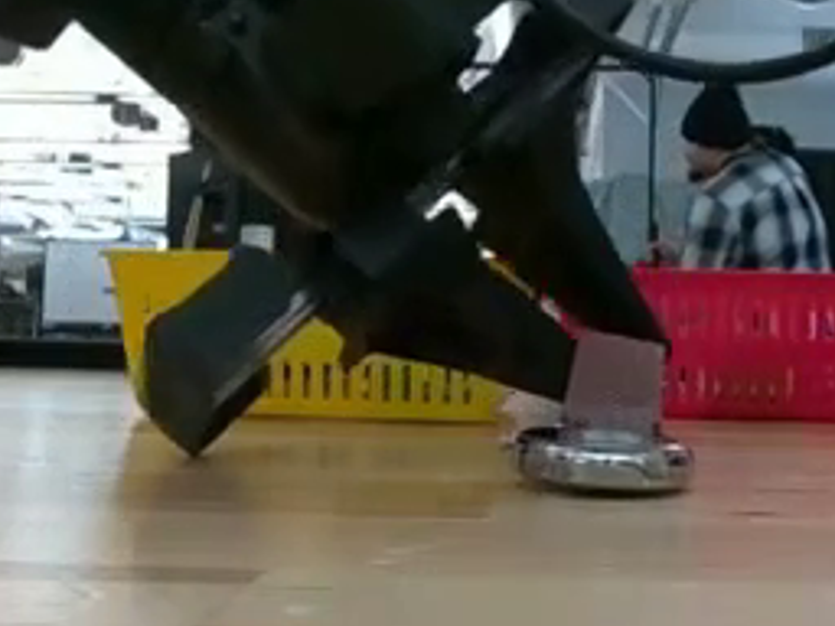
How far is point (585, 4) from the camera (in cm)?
31.0
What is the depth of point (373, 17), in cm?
22.4
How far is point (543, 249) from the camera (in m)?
0.302
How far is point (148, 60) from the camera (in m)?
0.285
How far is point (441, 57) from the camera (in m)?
0.226
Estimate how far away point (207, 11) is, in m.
0.275
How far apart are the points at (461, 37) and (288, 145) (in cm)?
6.2
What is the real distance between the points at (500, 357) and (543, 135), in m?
0.060
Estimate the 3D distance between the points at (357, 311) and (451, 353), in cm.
3.6
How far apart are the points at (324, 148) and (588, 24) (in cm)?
9.1
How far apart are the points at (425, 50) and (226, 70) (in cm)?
7.3
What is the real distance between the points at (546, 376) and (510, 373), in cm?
1.1
